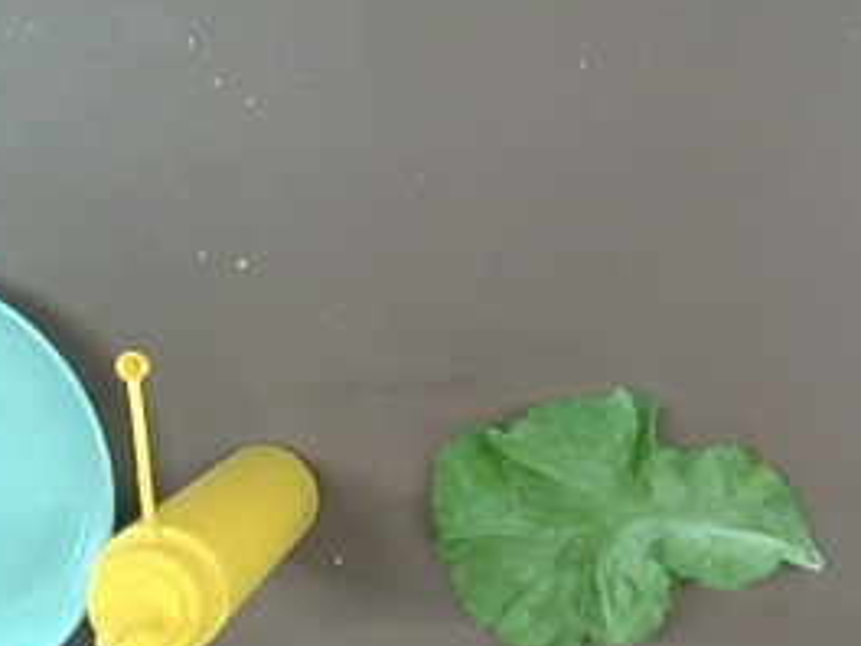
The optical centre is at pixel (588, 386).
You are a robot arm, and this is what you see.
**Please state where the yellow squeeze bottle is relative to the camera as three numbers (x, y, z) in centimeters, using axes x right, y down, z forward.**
-12.8, 5.4, 42.4

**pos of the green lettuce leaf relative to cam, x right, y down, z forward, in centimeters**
0.4, 5.8, 55.0

